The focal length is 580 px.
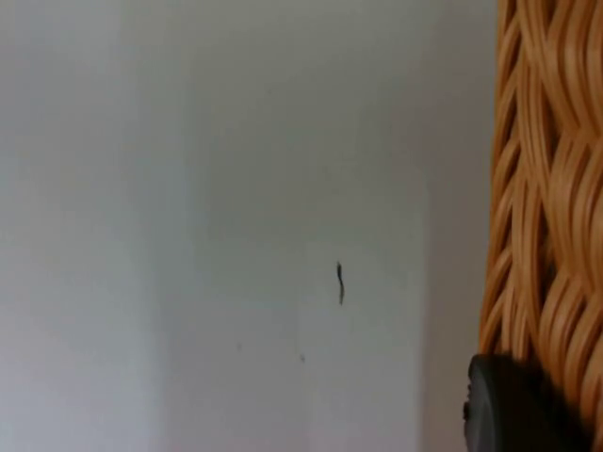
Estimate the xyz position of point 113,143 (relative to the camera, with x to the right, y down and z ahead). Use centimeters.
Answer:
(-5.3, -2.6, 16.1)

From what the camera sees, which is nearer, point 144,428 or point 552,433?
point 552,433

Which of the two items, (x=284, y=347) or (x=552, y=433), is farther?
(x=284, y=347)

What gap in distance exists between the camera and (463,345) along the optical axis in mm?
199

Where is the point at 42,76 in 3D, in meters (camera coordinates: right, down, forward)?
(-0.069, -0.042, 0.154)

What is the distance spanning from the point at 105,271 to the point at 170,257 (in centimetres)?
1.8

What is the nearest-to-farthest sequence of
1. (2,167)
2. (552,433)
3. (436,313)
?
(552,433)
(2,167)
(436,313)

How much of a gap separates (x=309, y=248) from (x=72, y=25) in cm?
9.1

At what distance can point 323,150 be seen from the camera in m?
0.176

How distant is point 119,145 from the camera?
16.2 centimetres

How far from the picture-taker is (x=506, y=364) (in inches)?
4.46

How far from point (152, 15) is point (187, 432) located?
0.123 m

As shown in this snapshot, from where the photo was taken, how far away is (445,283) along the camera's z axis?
0.194 meters

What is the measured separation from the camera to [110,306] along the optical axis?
167mm

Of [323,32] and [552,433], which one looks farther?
[323,32]

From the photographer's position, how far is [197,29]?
0.164m

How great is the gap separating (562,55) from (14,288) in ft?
0.474

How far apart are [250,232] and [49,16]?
3.10 inches

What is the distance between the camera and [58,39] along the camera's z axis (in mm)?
154

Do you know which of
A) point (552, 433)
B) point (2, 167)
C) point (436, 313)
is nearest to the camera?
point (552, 433)

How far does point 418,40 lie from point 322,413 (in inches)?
4.81

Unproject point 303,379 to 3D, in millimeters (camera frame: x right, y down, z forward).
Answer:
(-1, 47, 188)

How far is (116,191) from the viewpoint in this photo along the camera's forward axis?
163 millimetres
